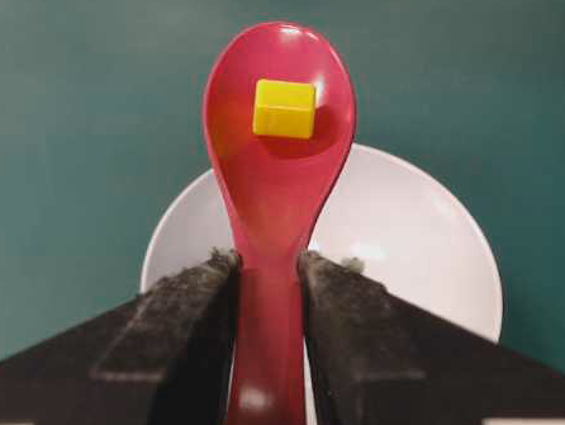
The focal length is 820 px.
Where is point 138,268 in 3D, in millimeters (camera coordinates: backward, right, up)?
(-424, -74, -29)

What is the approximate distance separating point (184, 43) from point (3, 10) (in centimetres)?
11.9

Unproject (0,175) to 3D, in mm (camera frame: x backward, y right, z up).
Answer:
(-454, -155, 20)

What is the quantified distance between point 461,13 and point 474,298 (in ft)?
0.84

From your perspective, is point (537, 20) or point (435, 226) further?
point (537, 20)

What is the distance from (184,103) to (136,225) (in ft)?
0.30

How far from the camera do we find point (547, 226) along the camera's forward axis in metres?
0.45

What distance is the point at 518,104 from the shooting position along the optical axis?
19.91 inches

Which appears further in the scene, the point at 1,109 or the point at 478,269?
the point at 1,109

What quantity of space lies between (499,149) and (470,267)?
142mm

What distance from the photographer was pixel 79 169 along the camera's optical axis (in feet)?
1.51

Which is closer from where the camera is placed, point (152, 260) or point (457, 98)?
point (152, 260)

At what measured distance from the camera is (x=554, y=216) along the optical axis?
0.46 metres

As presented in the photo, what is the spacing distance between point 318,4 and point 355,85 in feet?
0.24

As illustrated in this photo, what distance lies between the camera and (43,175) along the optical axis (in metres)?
0.46

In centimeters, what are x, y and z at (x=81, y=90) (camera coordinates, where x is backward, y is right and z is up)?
(-49.4, -11.9, 7.2)

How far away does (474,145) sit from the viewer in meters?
0.48

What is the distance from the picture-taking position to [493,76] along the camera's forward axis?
0.52 m

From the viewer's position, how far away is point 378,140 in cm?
48.3

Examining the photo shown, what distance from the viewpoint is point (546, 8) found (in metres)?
0.56

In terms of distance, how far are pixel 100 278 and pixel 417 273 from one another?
0.524 feet
